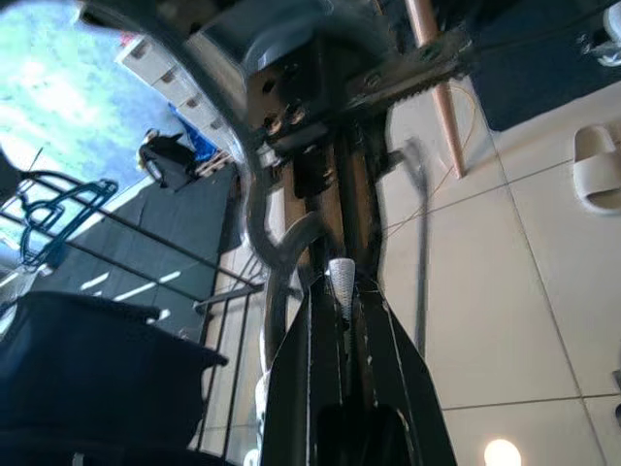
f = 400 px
Query: which one closer to camera, point column 601, row 126 or point column 294, row 124?
Result: Point column 294, row 124.
Query: If you measured from the camera, would point column 343, row 209 or point column 477, row 192 be closer?
Result: Point column 343, row 209.
Query: Which one's nearer, point column 520, row 184 or point column 540, row 327?
Result: Point column 540, row 327.
Query: Does point column 589, row 391 sit beyond the 50 centimetres mark from the camera?
Result: Yes.
Query: How far apart, point to point, are point column 294, row 124 and point column 477, row 192 in cm?
Result: 105.0 centimetres.
